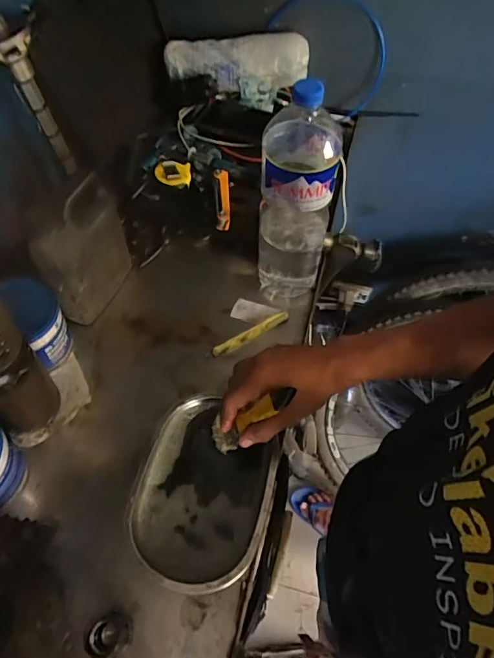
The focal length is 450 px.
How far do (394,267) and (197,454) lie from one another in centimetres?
86.7

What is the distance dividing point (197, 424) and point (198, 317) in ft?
0.565

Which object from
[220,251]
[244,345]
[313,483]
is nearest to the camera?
[244,345]

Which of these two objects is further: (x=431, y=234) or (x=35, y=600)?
(x=431, y=234)

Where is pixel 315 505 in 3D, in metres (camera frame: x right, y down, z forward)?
(0.196, 0.507, 1.291)

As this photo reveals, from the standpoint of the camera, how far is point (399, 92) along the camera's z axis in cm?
84.3

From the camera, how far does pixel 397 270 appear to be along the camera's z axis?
1252 millimetres

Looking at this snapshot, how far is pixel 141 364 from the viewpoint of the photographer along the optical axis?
25.20 inches

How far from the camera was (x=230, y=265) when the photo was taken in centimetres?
71.4

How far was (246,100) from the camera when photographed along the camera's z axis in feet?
2.679

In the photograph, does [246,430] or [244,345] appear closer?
[246,430]

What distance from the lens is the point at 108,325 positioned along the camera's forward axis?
0.662 m

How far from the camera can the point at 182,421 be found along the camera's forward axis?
56.9cm

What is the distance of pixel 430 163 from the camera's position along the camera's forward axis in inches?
36.30

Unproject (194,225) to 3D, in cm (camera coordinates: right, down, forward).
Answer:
(-8.4, -16.6, 72.0)

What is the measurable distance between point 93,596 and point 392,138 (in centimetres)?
90.5

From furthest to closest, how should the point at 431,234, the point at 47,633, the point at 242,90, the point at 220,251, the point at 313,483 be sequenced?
1. the point at 313,483
2. the point at 431,234
3. the point at 242,90
4. the point at 220,251
5. the point at 47,633

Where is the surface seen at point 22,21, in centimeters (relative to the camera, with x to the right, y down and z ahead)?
(-22.8, -31.3, 45.5)

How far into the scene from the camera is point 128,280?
2.273 feet

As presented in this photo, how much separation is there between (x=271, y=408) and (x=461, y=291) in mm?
762

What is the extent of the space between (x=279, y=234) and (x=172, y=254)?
18.0cm

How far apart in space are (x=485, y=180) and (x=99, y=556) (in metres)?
0.962

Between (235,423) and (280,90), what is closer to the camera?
(235,423)
